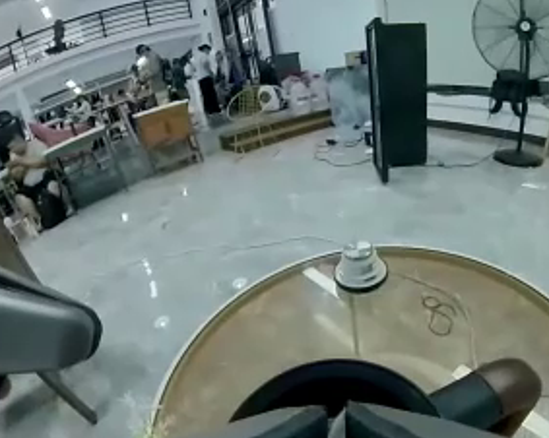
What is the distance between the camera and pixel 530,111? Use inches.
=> 78.8 in.
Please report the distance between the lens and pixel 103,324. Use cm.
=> 135.1 cm.
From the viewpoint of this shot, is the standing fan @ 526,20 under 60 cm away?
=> No.
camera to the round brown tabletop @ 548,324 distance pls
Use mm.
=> 275 mm.
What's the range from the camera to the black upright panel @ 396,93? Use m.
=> 1.800 m.
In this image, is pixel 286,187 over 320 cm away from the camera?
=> No.
